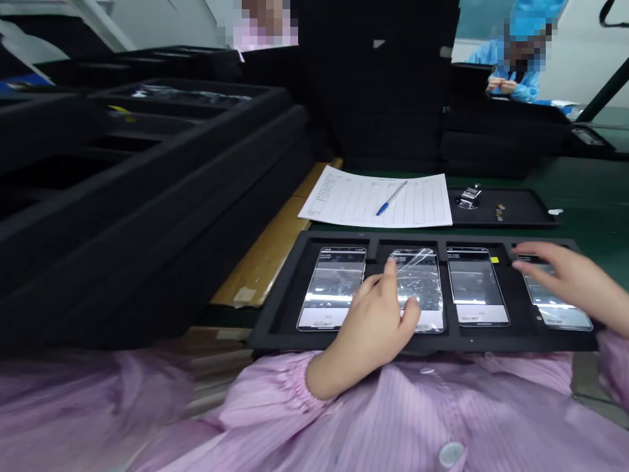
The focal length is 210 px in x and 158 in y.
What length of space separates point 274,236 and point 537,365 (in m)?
0.598

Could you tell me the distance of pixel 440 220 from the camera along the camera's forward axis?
34.4 centimetres

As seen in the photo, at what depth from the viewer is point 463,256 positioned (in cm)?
28.6

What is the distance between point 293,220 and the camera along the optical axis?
44.4cm

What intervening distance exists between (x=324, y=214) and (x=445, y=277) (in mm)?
275

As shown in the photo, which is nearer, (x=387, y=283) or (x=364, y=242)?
(x=387, y=283)

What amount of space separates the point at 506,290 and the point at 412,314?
0.174 metres

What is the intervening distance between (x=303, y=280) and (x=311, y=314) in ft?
0.224

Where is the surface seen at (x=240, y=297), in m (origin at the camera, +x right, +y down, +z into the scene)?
(-0.093, 0.114, 0.362)

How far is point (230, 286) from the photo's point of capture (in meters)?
0.383

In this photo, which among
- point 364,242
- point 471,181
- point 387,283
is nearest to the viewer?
point 387,283

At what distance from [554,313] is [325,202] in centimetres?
47.0

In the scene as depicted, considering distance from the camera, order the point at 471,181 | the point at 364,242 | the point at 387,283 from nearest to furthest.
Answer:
the point at 387,283
the point at 364,242
the point at 471,181

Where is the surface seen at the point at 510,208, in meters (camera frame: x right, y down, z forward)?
(0.395, -0.080, 0.324)

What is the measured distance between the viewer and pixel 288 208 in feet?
1.516

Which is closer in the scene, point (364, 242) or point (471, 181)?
point (364, 242)

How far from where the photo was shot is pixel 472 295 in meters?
0.246

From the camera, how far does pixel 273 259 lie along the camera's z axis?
401 mm

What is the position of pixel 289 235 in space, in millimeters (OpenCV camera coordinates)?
(-39, -1, 428)

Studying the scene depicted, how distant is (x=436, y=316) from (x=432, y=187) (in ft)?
1.176

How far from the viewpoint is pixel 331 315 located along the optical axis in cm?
29.8

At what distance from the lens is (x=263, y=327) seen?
0.308m
